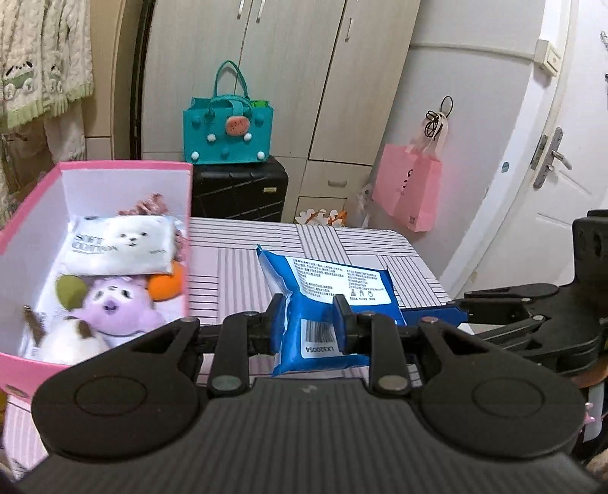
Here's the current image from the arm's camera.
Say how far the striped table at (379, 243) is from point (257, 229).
Close to 22.2 centimetres.
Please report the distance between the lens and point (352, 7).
86.1 centimetres, roughly.
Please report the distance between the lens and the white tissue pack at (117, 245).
The white tissue pack at (117, 245) sits about 26.7 centimetres away.
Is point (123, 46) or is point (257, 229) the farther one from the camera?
Point (123, 46).
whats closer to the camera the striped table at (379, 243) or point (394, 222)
The striped table at (379, 243) is nearer the lens.
